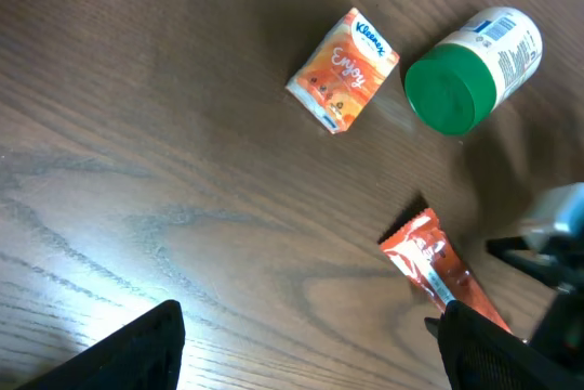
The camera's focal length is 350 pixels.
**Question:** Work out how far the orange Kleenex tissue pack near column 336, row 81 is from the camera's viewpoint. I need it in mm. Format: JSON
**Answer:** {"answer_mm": 241}

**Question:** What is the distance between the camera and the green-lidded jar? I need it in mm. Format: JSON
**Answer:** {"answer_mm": 240}

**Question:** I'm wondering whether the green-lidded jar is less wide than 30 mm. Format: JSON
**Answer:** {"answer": false}

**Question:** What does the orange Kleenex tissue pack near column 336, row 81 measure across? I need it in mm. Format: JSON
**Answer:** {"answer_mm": 51}

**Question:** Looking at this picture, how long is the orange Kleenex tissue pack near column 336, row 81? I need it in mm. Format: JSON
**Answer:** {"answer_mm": 75}

